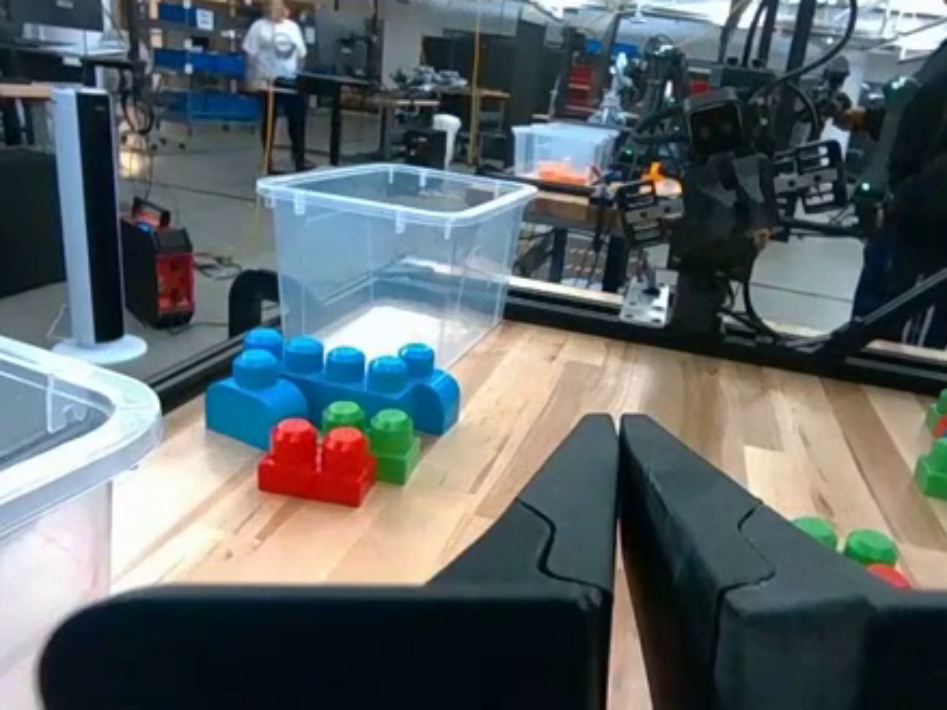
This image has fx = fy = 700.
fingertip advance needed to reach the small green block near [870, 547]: 0.22 m
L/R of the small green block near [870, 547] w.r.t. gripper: Right
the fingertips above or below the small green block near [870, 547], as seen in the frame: Above
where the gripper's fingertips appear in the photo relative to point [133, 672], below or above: Above
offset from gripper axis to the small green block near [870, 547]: 0.16 m right / 0.18 m down
